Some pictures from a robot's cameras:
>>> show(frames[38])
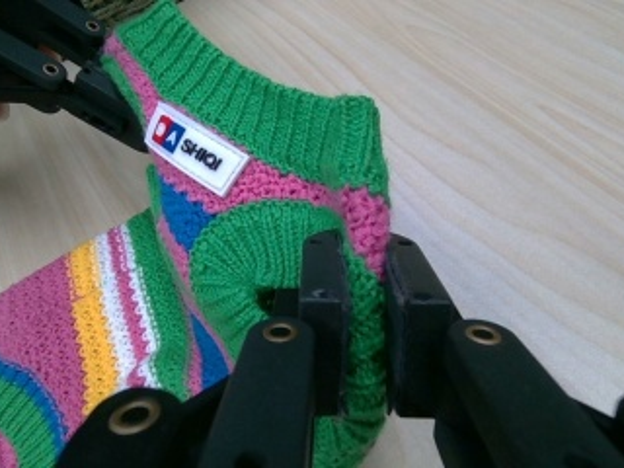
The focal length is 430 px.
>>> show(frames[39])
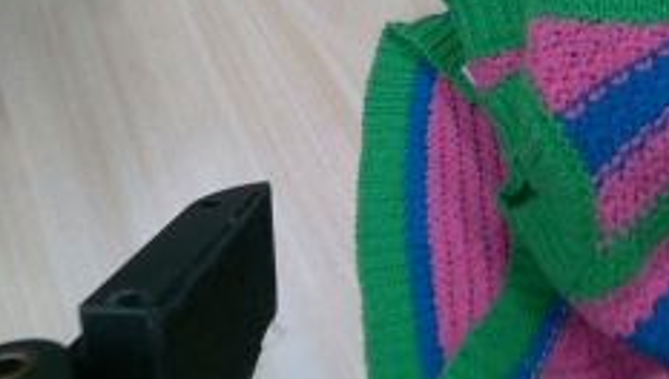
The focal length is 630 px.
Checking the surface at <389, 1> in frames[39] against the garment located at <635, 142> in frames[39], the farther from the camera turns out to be the surface at <389, 1> in frames[39].
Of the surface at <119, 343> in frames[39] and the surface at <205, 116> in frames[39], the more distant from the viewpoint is the surface at <205, 116> in frames[39].
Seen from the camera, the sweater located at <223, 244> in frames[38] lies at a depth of 13.7 cm.
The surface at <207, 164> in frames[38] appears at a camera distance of 14.4 cm.
